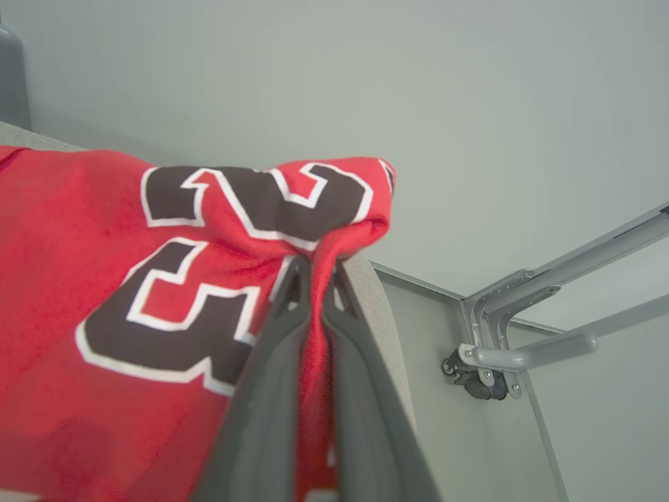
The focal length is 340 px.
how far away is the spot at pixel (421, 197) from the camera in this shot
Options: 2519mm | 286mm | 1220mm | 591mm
591mm
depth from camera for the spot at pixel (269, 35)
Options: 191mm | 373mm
373mm
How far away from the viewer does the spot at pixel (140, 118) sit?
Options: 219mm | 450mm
450mm
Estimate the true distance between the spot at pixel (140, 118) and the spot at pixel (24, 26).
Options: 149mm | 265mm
149mm
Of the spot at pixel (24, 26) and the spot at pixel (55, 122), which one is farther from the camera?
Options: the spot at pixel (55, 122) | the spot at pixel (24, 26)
the spot at pixel (55, 122)
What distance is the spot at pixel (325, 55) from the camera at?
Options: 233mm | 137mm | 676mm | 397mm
397mm
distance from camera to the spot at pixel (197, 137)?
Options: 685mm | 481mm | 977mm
481mm
